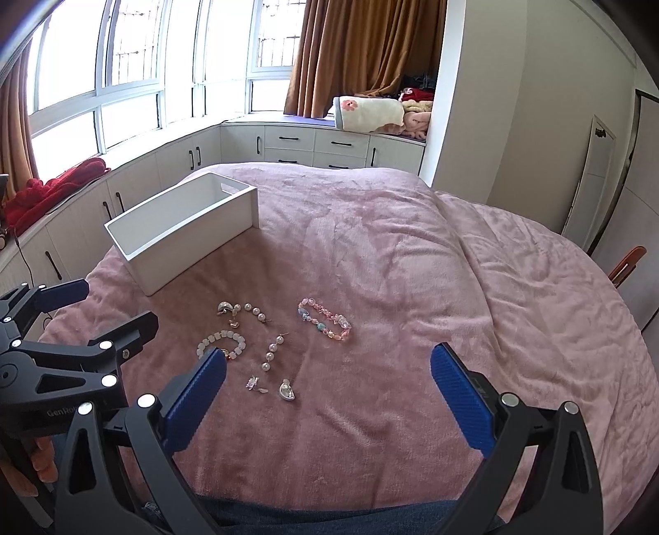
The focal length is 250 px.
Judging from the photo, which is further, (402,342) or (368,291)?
(368,291)

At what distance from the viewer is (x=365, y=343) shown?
34.7 cm

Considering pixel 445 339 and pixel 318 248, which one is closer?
pixel 445 339

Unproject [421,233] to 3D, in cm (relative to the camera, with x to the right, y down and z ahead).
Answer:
(18.9, -8.4, 49.6)

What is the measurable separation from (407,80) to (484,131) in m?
0.856

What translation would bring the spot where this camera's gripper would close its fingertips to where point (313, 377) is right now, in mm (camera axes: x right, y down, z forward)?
(-23, 100, 181)

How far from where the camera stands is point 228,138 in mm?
1539

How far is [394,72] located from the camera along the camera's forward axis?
1401 mm

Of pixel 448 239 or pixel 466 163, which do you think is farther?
pixel 466 163

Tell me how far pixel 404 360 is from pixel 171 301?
382 millimetres

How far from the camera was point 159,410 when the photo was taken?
6.1cm

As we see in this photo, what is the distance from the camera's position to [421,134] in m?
1.425

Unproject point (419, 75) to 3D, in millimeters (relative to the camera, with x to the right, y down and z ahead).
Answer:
(677, -1492, 1384)

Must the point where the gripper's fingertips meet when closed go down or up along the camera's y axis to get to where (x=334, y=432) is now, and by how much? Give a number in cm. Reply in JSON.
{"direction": "down", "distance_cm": 14.8}

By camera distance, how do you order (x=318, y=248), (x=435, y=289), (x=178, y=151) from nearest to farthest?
(x=435, y=289), (x=318, y=248), (x=178, y=151)

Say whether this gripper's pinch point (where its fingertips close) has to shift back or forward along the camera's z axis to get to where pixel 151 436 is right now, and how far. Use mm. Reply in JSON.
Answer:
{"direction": "back", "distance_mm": 82}

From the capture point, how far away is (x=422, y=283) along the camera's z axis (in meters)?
0.408

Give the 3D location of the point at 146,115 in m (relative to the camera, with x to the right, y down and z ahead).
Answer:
(-1.456, -1.251, 1.304)

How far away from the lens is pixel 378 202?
0.601m

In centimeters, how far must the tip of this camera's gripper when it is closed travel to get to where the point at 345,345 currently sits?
22.7

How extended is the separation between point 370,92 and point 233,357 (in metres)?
1.952

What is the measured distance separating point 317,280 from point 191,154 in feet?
4.568

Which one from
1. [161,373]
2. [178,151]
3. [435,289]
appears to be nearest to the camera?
[161,373]

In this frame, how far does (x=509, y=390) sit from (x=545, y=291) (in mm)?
379

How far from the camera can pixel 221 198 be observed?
56.0 cm

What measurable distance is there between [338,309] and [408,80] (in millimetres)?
1932

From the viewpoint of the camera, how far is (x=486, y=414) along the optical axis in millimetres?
63
